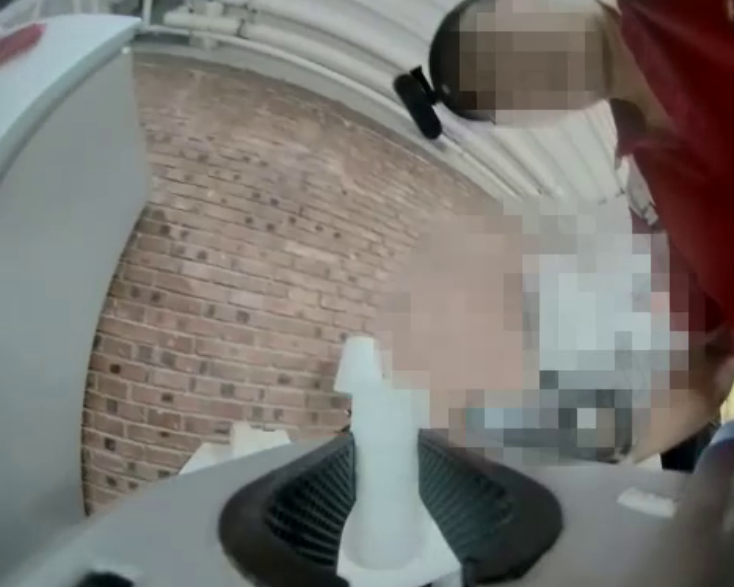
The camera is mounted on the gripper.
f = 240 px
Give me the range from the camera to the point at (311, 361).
Somewhere near 31.3in.
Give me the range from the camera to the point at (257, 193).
Somewhere near 35.1in.
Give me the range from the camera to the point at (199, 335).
Somewhere near 26.0in.
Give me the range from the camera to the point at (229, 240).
Somewhere near 31.1in.
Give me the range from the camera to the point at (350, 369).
Somewhere near 27.2in.
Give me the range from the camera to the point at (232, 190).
Somewhere near 33.3in.
